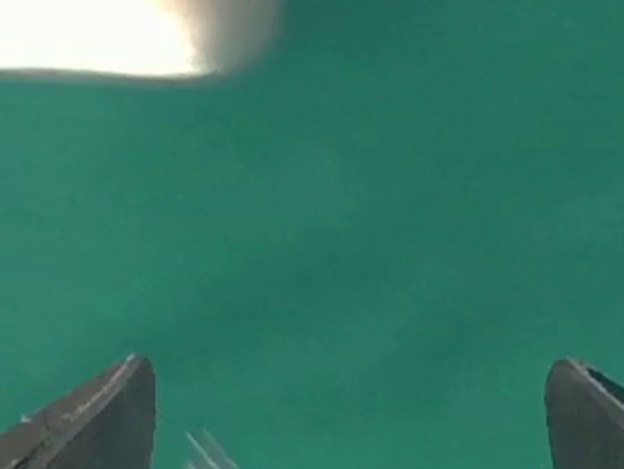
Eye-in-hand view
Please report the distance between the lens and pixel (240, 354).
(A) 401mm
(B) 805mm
(A) 401mm
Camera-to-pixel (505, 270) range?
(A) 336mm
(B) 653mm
(A) 336mm
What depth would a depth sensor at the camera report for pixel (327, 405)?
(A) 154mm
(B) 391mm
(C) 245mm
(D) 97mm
(B) 391mm
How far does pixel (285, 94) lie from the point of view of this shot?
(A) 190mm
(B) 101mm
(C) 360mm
(C) 360mm
